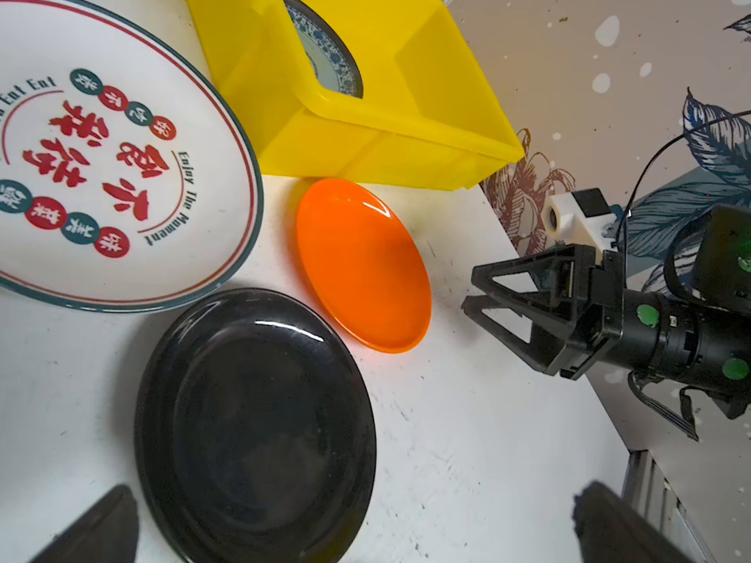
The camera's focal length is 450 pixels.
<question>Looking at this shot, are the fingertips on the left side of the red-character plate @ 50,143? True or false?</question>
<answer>False.</answer>
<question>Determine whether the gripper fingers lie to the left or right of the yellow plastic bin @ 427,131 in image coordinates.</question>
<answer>Left.</answer>
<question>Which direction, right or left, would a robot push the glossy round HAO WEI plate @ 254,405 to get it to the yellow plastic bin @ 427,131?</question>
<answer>Right.</answer>
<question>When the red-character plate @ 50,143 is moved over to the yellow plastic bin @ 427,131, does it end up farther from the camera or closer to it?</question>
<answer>Farther.</answer>
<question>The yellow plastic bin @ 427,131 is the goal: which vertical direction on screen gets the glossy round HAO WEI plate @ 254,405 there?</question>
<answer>Up.</answer>
